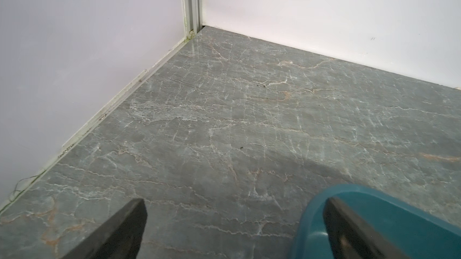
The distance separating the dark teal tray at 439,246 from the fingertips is 15.5 centimetres.
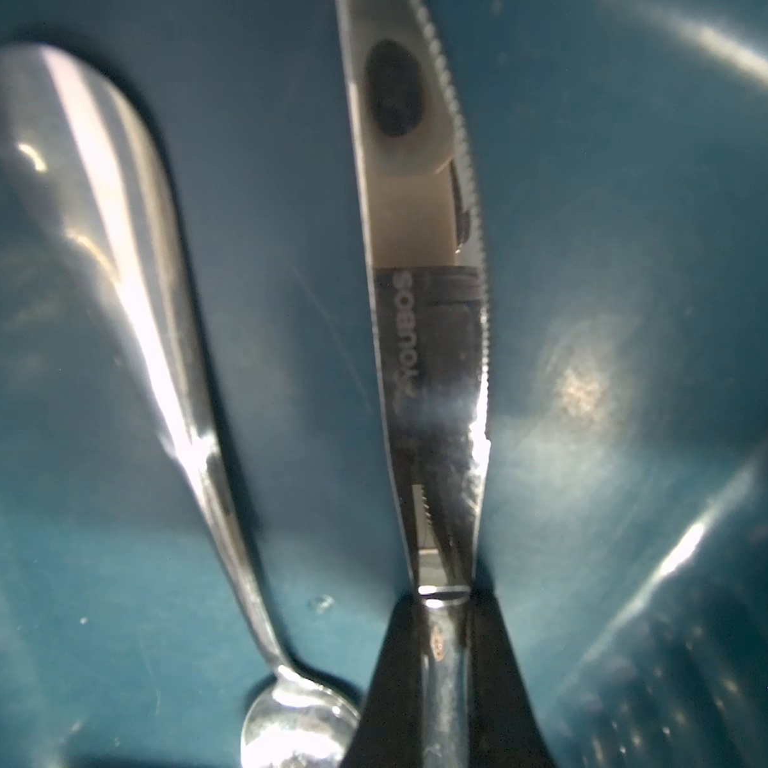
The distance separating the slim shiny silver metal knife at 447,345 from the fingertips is 6.5 centimetres.
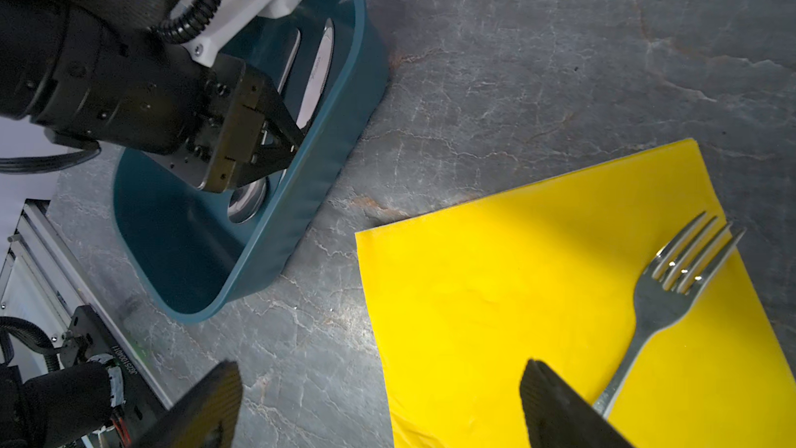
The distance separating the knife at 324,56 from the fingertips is 24.0 centimetres.
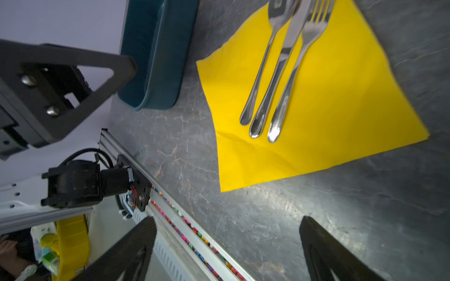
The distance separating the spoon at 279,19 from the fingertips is 21.8 centimetres.
